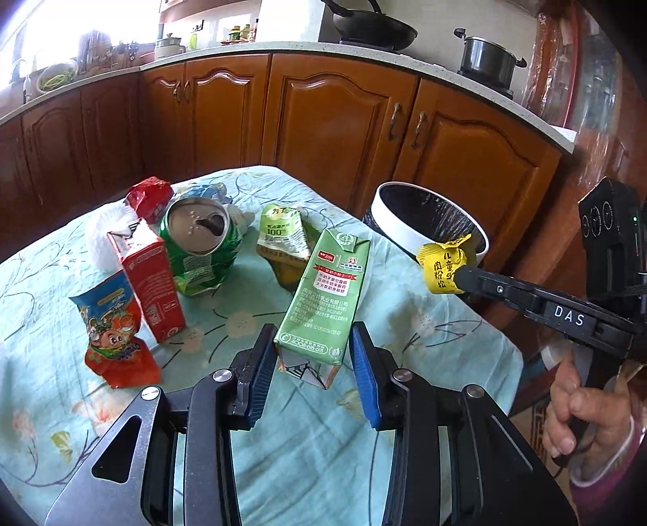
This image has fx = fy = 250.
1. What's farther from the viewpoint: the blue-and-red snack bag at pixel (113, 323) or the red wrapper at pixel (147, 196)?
The red wrapper
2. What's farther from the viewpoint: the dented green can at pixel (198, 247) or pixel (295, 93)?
Pixel (295, 93)
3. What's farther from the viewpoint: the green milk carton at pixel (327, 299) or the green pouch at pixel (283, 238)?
The green pouch
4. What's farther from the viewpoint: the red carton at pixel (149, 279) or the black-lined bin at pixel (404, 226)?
The black-lined bin
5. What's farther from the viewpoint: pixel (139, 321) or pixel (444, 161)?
Pixel (444, 161)
